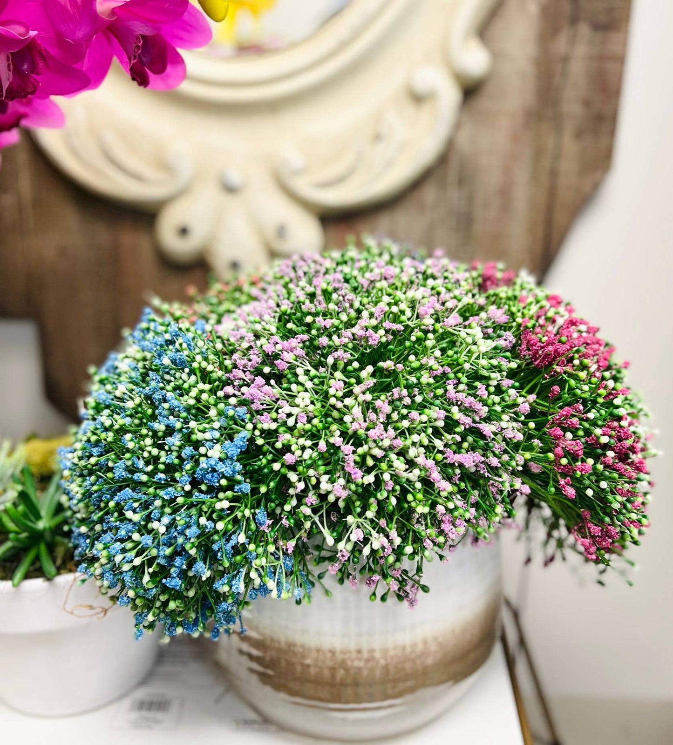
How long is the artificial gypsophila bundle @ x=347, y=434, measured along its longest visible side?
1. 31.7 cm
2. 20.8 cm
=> 1.
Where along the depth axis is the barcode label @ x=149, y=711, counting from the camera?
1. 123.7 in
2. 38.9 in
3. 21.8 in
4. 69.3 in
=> 3.
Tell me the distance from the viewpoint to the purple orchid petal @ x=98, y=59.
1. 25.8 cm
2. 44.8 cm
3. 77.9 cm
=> 2.
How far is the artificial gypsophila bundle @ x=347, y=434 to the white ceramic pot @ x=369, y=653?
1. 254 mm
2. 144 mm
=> 2.
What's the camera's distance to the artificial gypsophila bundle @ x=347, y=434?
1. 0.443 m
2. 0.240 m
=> 1.
